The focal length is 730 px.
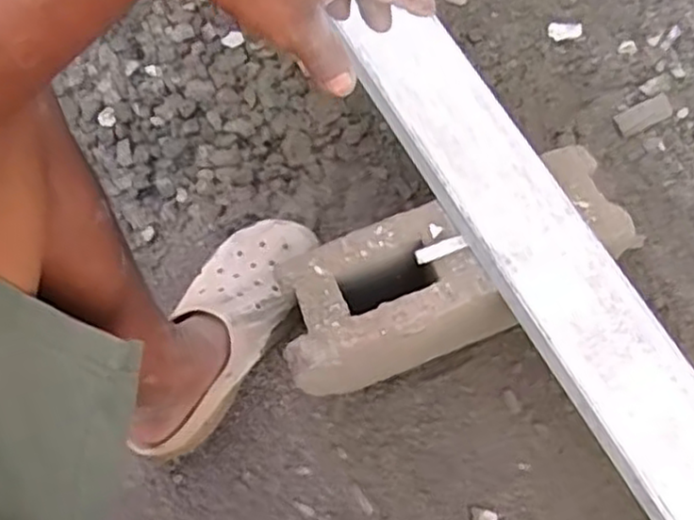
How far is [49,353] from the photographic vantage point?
1.434 ft

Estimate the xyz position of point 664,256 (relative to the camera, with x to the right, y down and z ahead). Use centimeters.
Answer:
(33.3, -0.3, 76.7)

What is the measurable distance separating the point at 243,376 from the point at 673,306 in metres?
0.45

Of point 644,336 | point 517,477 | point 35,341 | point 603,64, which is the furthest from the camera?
point 603,64

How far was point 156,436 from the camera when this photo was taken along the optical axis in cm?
71.2

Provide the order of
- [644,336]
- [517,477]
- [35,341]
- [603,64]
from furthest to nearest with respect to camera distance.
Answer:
[603,64]
[517,477]
[644,336]
[35,341]

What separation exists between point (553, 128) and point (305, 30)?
1.766ft

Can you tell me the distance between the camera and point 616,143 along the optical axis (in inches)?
32.05

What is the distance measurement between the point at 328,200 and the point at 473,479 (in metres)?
0.34

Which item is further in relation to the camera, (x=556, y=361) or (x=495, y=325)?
(x=495, y=325)

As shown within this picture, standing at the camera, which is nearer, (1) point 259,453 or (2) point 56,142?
(2) point 56,142

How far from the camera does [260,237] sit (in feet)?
2.55

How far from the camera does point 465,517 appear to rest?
703mm

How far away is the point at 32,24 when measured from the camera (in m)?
0.31

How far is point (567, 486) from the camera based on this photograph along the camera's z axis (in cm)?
69.8

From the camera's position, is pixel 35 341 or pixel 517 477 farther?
pixel 517 477

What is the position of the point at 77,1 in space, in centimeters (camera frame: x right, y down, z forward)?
(-11.7, -11.3, 31.8)

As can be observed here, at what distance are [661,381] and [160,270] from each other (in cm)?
55.1

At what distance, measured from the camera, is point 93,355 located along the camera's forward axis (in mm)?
470

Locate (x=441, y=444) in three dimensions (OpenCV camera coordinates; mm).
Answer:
(95, 184, 731)

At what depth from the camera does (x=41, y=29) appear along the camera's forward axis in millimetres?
319

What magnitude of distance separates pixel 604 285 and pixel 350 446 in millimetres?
326

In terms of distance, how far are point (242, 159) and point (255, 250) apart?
14.8 cm
